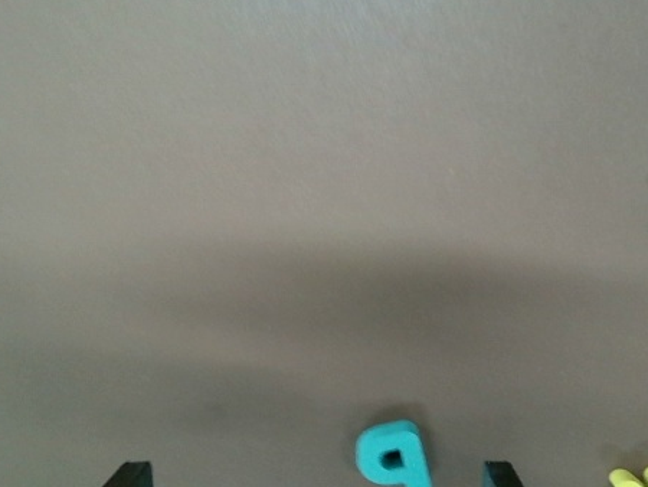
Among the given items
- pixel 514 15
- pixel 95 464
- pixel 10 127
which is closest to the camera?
pixel 514 15

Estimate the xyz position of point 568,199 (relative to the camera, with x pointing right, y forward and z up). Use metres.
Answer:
(0.085, 0.189, 0.015)

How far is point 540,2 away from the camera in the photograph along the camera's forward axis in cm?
17.8

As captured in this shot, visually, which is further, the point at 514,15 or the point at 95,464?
the point at 95,464

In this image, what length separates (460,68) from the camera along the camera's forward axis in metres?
0.18

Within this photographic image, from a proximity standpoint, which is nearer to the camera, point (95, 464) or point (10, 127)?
point (10, 127)

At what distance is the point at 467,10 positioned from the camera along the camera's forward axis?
7.11 inches

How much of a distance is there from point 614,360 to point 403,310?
8.1 cm

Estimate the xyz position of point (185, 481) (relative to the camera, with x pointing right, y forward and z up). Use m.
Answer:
(-0.056, 0.224, -0.096)

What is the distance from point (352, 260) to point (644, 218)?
0.10m

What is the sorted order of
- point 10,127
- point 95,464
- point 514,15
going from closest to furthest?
point 514,15, point 10,127, point 95,464

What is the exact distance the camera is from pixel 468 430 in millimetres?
209

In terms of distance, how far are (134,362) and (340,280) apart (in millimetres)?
86

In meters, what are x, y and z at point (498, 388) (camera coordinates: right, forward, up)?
(0.066, 0.205, -0.055)

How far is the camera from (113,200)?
8.02 inches

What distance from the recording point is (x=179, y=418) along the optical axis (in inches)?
8.61

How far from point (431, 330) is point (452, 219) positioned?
0.04 m

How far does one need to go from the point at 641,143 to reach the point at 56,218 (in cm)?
20.7

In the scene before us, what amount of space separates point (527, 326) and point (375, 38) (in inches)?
4.50

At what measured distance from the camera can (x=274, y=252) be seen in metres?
0.20

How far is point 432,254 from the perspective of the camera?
0.647ft

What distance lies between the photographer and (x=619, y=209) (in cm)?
18.8

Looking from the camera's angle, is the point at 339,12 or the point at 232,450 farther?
the point at 232,450
